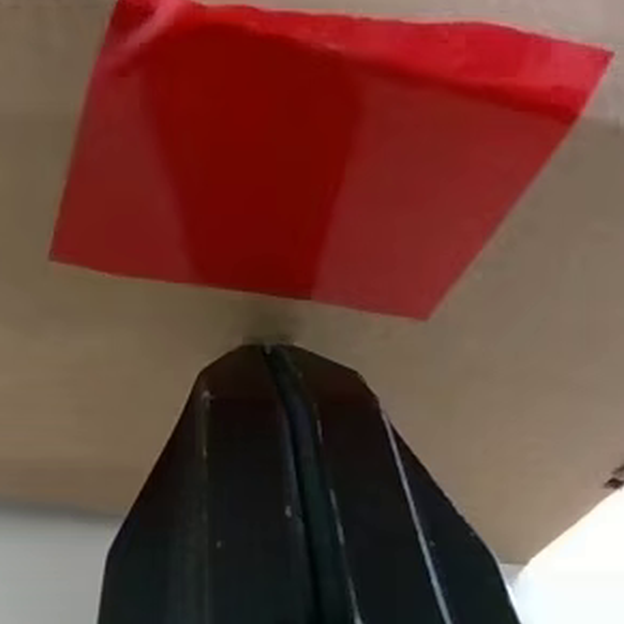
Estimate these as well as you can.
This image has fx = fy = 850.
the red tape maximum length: 40 millimetres
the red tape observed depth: 73 millimetres
